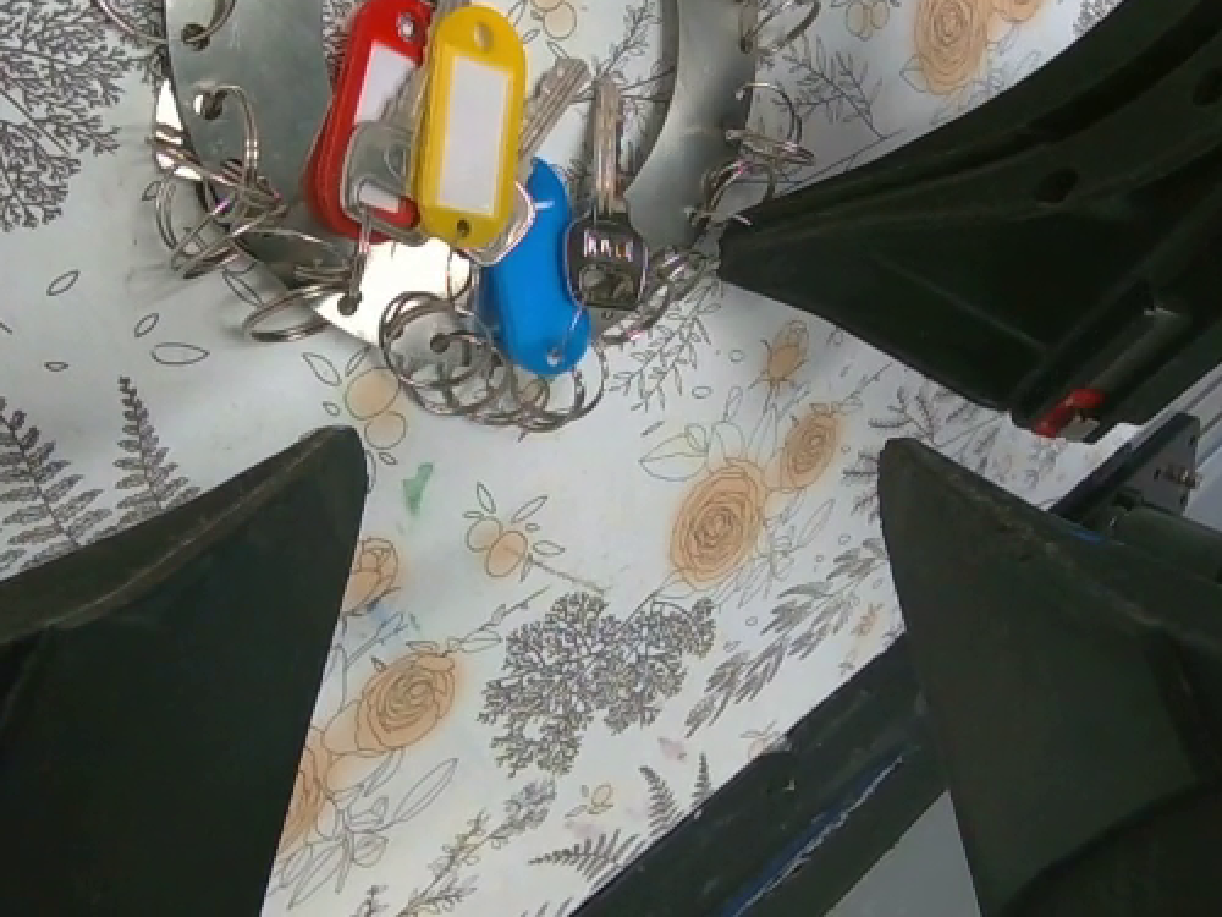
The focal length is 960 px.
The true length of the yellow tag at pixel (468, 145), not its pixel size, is 4.8 cm.
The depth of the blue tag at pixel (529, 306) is 20.6 cm.
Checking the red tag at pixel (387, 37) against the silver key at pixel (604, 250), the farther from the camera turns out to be the silver key.
